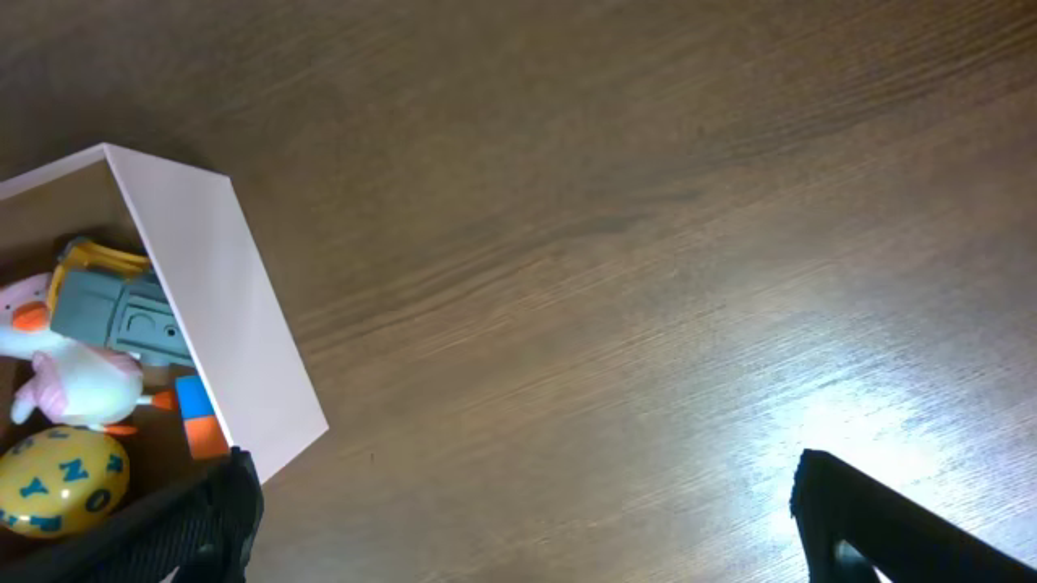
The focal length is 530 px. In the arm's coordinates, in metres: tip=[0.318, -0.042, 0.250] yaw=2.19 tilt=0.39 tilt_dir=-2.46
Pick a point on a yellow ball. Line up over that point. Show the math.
Yellow ball: at (67, 467)
Where the gripper would land: (524, 327)
Gap right in the image ≈ -0.266 m
Gap up in the image ≈ -0.079 m
Image right, in the arm's axes = (cos(yaw), sin(yaw)) = (cos(2.19), sin(2.19)) = (-0.580, 0.814)
Image up, in the arm's axes = (-sin(yaw), cos(yaw)) = (-0.814, -0.580)
Move = gap right × image right + gap up × image up = -0.266 × (-0.580, 0.814) + (-0.079) × (-0.814, -0.580) = (0.219, -0.171) m
Goal = tip + move = (0.318, -0.042) + (0.219, -0.171) = (0.537, -0.213) m
Length of the move = √(0.219² + (-0.171)²) = 0.278 m
Lined up before moving (within 0.02 m)? 0.278 ≥ 0.02, so no
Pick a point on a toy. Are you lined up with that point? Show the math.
Toy: at (85, 389)
Where the gripper would land: (524, 327)
Gap right in the image ≈ -0.269 m
Gap up in the image ≈ -0.037 m
Image right, in the arm's axes = (cos(yaw), sin(yaw)) = (cos(2.19), sin(2.19)) = (-0.580, 0.814)
Image up, in the arm's axes = (-sin(yaw), cos(yaw)) = (-0.814, -0.580)
Move = gap right × image right + gap up × image up = -0.269 × (-0.580, 0.814) + (-0.037) × (-0.814, -0.580) = (0.186, -0.198) m
Goal = tip + move = (0.318, -0.042) + (0.186, -0.198) = (0.504, -0.240) m
Length of the move = √(0.186² + (-0.198)²) = 0.272 m
Lined up (within 0.02 m)? 0.272 ≥ 0.02, so no
